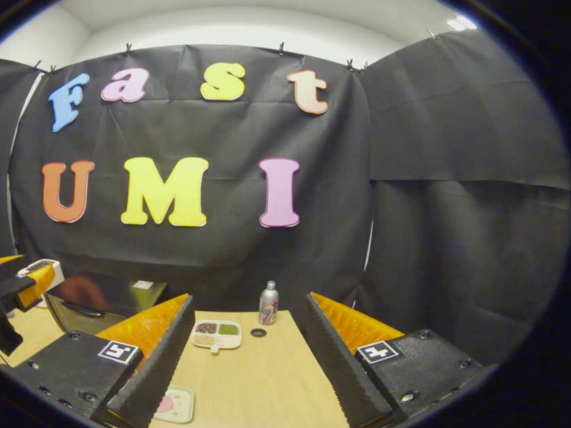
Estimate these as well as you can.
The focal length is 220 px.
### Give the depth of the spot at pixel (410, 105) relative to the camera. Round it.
~70cm.

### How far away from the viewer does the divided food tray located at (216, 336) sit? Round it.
~55cm.

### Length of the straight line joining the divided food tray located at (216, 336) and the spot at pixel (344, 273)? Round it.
~62cm.

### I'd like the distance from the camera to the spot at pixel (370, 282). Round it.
~89cm.

